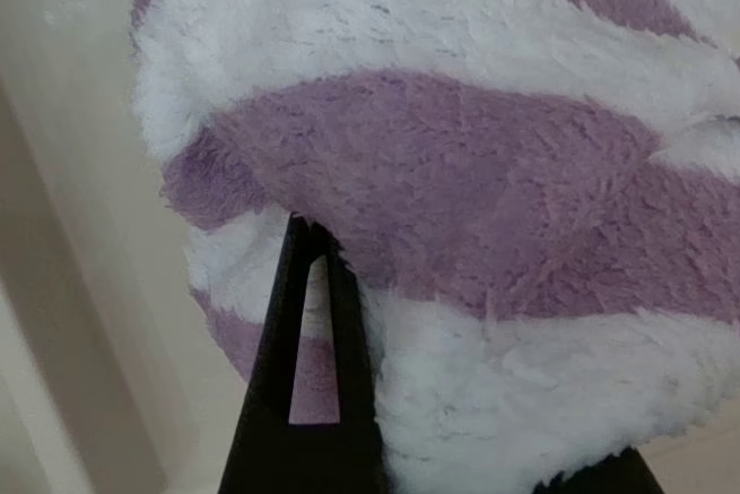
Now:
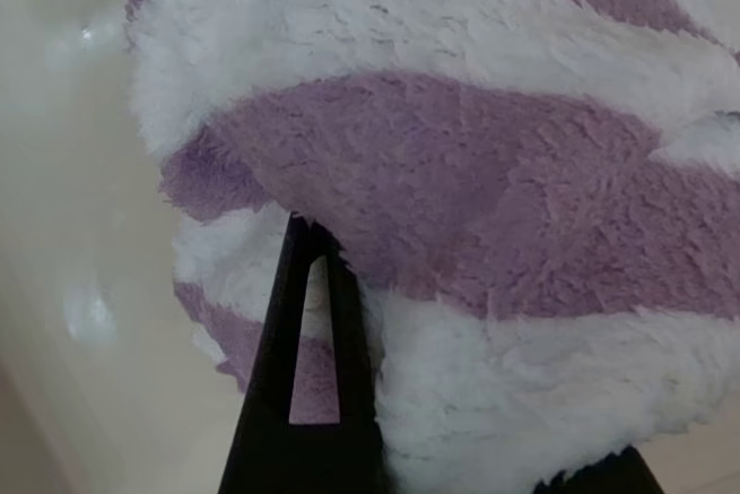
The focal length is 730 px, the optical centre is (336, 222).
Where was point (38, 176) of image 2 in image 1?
[153, 166]
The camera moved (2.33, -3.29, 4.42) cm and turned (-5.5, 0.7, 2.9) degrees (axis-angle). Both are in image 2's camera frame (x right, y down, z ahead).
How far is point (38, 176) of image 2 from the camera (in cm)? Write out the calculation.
In image 1: (153, 166)
Lens distortion: small
Without the rotation = (153, 166) rotated by (5.5, -0.7, -2.9) degrees = (137, 104)
Parallax in x = 137 − 38 = 99 px
Pixels from centre = 137 − 336 = -199 px
Depth = (focal length × move right − pixels from centre × move ahead) ÷ parallax = (730 × 2.33 − (-199) × 4.42) ÷ 99 = (1700.9 − (-879.58)) ÷ 99 = 2580.48 ÷ 99 = 26.1 cm
